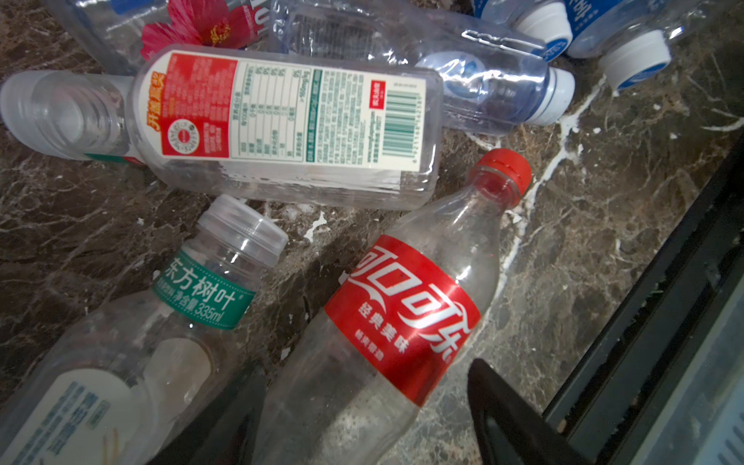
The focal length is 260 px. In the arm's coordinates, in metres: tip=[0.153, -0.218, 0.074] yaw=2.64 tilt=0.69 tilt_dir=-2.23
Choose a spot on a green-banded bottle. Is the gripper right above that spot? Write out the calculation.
Green-banded bottle: pixel (202, 297)
Where the gripper would land: (360, 370)
Offset right in the picture ~ -0.064 m
Offset up in the picture ~ 0.025 m
Picture right, in the arm's axes = (cos(yaw), sin(yaw)) = (cos(2.64), sin(2.64)) = (-0.877, 0.481)
Picture up, in the arm's axes = (-sin(yaw), cos(yaw)) = (-0.481, -0.877)
Move = offset right * picture right + offset up * picture up = -0.064 * (-0.877, 0.481) + 0.025 * (-0.481, -0.877) = (0.044, -0.053) m
Target = tip + move = (0.153, -0.218) + (0.044, -0.053) = (0.197, -0.271) m
Length of the move = sqrt(0.044**2 + (-0.053)**2) = 0.069 m
Lined up (within 0.02 m)? 0.069 >= 0.02, so no
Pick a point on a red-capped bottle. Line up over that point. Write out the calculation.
Red-capped bottle: pixel (402, 318)
Where the gripper would land: (360, 370)
Offset right in the picture ~ 0.017 m
Offset up in the picture ~ 0.017 m
Picture right, in the arm's axes = (cos(yaw), sin(yaw)) = (cos(2.64), sin(2.64)) = (-0.877, 0.481)
Picture up, in the arm's axes = (-sin(yaw), cos(yaw)) = (-0.481, -0.877)
Move = offset right * picture right + offset up * picture up = 0.017 * (-0.877, 0.481) + 0.017 * (-0.481, -0.877) = (-0.023, -0.007) m
Target = tip + move = (0.153, -0.218) + (-0.023, -0.007) = (0.130, -0.225) m
Length of the move = sqrt((-0.023)**2 + (-0.007)**2) = 0.024 m
Lined up before moving (within 0.02 m)? 0.024 >= 0.02, so no
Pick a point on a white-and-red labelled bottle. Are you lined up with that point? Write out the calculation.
White-and-red labelled bottle: pixel (281, 117)
Where the gripper would land: (360, 370)
Offset right in the picture ~ -0.033 m
Offset up in the picture ~ 0.092 m
Picture right, in the arm's axes = (cos(yaw), sin(yaw)) = (cos(2.64), sin(2.64)) = (-0.877, 0.481)
Picture up, in the arm's axes = (-sin(yaw), cos(yaw)) = (-0.481, -0.877)
Move = offset right * picture right + offset up * picture up = -0.033 * (-0.877, 0.481) + 0.092 * (-0.481, -0.877) = (-0.015, -0.097) m
Target = tip + move = (0.153, -0.218) + (-0.015, -0.097) = (0.138, -0.315) m
Length of the move = sqrt((-0.015)**2 + (-0.097)**2) = 0.098 m
Lined up (within 0.02 m)? 0.098 >= 0.02, so no
